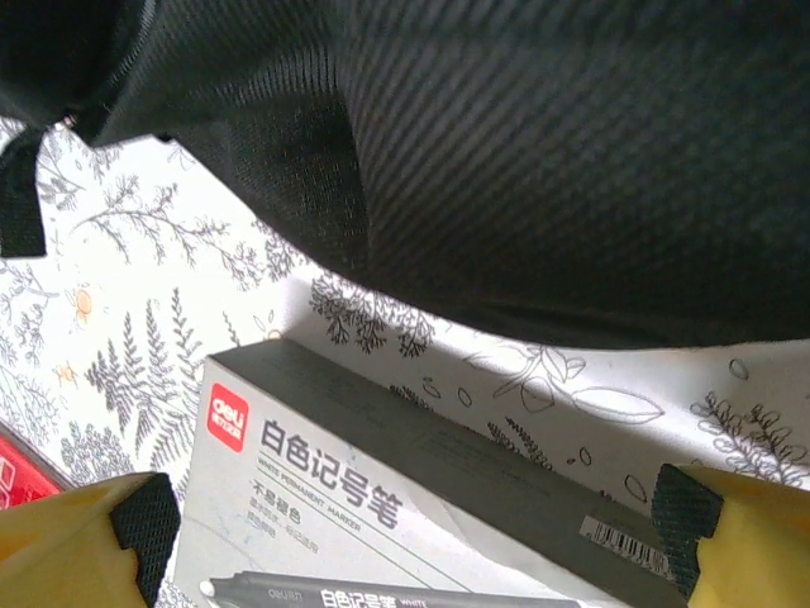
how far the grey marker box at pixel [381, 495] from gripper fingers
23 mm.
